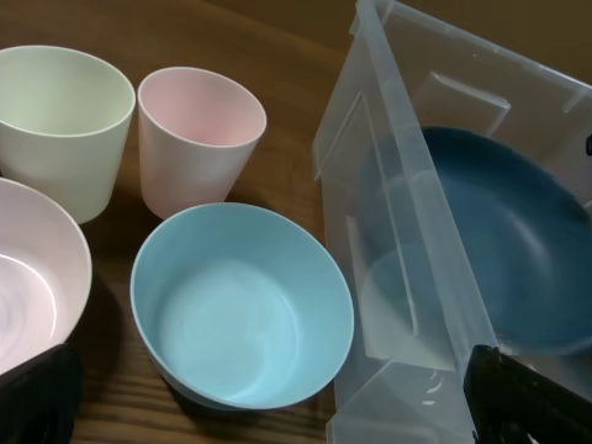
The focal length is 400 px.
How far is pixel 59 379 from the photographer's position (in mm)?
83

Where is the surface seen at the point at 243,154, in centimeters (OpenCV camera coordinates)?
(-3.1, -3.9, 23.2)

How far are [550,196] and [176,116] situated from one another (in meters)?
0.32

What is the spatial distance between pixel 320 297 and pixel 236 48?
353mm

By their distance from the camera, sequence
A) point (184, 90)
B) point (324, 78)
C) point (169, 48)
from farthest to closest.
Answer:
point (324, 78) → point (169, 48) → point (184, 90)

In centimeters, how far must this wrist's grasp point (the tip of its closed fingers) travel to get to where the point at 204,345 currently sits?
14.2

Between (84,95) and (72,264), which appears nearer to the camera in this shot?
(72,264)

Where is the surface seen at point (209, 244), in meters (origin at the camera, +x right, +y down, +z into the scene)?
(-0.055, 0.014, 0.249)

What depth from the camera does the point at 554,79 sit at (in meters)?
0.38

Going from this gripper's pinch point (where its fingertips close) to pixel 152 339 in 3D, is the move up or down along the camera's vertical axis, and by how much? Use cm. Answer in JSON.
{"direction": "down", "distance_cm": 2.7}

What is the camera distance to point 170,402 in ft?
0.66

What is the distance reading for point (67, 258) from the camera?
0.19m

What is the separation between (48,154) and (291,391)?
0.553 ft

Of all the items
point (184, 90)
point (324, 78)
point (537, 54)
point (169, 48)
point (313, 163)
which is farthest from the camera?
point (537, 54)

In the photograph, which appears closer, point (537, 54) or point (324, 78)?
point (324, 78)

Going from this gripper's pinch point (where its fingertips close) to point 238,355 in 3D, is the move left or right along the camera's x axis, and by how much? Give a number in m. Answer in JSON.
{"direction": "left", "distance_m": 0.028}

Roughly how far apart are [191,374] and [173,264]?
0.06 metres

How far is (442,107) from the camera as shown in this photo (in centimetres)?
38.6

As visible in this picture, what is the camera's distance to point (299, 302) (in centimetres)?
25.6

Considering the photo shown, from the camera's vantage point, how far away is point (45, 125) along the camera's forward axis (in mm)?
238

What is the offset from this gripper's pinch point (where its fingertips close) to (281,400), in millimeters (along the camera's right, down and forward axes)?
(-2, 56, 105)

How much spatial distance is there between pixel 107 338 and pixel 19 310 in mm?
46

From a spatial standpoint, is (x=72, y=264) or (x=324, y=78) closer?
(x=72, y=264)

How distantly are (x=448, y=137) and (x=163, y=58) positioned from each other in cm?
28.8

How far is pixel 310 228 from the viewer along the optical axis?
322 mm

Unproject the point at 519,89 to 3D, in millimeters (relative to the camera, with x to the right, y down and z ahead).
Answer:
(207, -123, 379)

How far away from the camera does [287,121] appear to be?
412 mm
